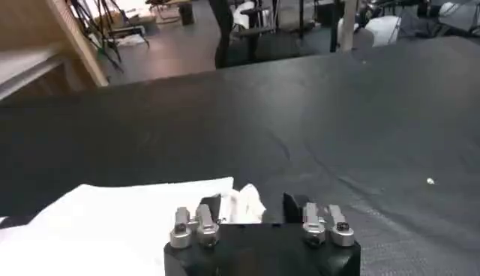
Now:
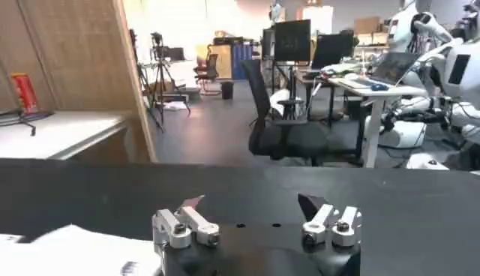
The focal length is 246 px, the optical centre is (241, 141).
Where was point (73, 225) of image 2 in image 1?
out of view
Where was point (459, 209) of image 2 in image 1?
[453, 74]
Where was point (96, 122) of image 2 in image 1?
[20, 61]
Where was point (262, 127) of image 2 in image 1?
[226, 45]
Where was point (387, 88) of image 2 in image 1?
out of view
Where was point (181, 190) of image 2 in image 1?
[122, 111]
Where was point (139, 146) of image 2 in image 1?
[87, 84]
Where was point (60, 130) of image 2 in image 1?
out of view
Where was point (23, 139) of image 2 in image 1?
out of view
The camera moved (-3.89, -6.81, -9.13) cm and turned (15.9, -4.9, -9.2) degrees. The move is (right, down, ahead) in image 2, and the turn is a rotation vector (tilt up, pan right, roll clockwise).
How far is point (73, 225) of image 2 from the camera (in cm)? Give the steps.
In image 1: out of view, so can't triangulate
Estimated depth ≈ 44.4 cm
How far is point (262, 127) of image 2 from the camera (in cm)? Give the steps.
In image 1: (226, 45)
Lens distortion: small
Without the rotation = (226, 45) rotated by (-15.9, 4.9, 9.2) degrees = (257, 118)
Disparity in y = 118 − 127 = -9 px, too small to triangulate
Estimated depth ≈ 173.0 cm
